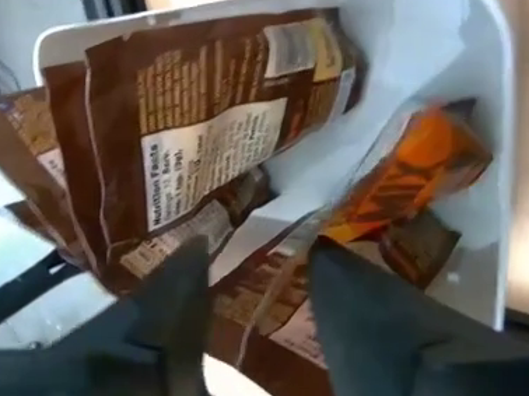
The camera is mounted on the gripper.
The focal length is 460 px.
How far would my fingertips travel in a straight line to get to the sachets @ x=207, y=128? Approximately 6.1 centimeters
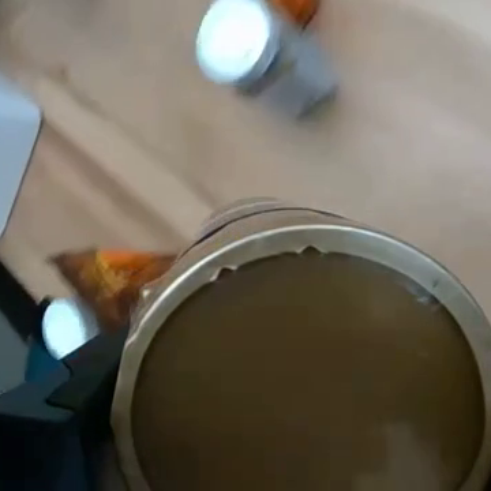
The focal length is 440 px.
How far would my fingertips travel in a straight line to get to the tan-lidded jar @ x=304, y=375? Approximately 3.7 centimeters
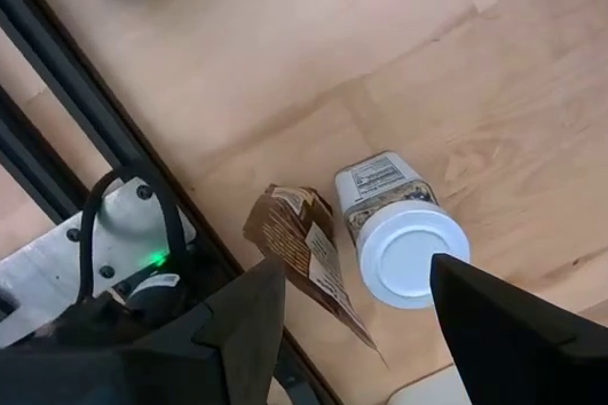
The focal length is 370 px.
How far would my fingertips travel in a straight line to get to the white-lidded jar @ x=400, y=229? Approximately 4.2 centimeters
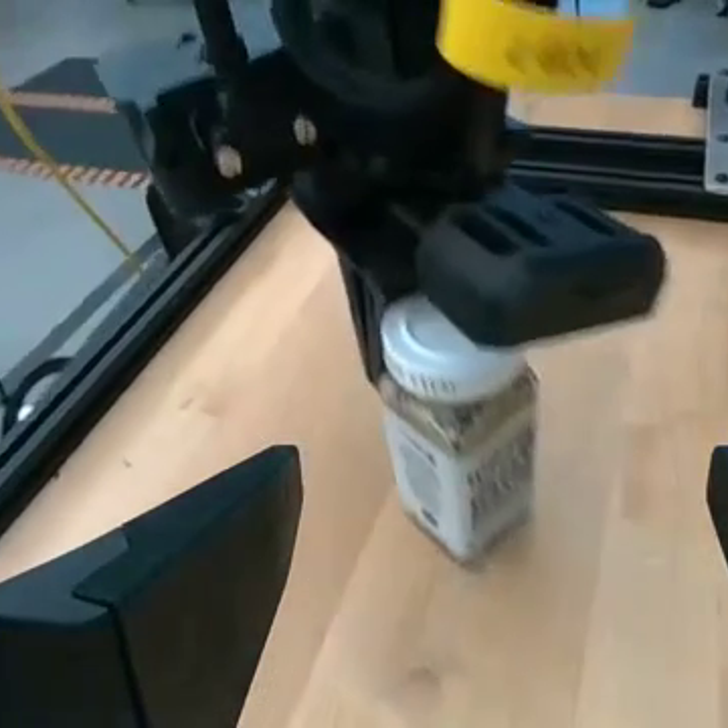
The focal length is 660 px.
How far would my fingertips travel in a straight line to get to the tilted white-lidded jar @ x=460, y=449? Approximately 10.4 centimeters
